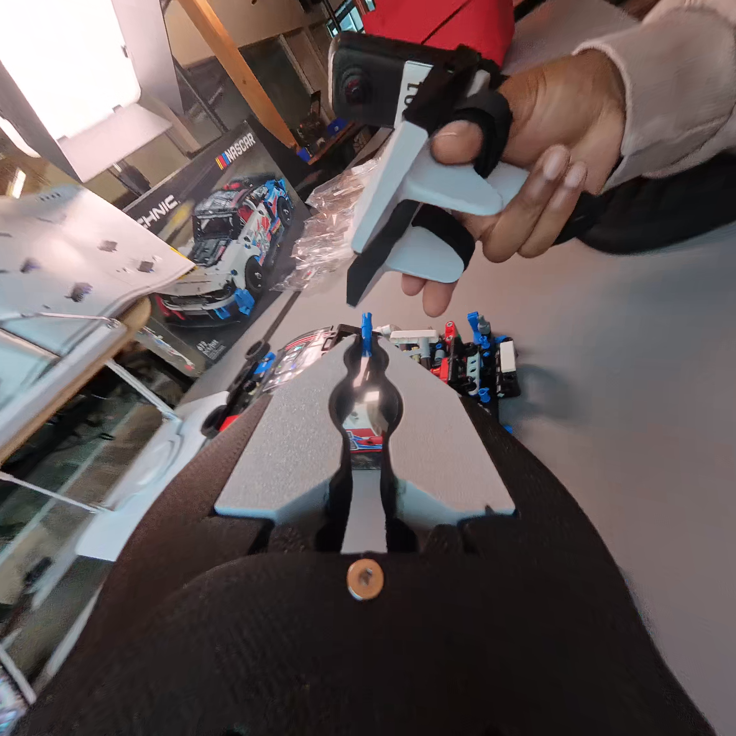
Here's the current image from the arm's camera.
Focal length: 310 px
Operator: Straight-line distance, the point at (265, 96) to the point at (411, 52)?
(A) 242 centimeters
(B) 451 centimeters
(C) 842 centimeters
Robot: (B)
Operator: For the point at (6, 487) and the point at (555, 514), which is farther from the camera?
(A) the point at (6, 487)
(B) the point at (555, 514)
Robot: (A)
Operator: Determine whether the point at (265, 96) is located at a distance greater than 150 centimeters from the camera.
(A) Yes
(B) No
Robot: (A)
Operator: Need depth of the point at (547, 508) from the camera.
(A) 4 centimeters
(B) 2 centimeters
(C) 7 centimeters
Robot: (C)
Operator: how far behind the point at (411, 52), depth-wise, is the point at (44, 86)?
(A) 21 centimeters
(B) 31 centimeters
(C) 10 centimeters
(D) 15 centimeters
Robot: (A)
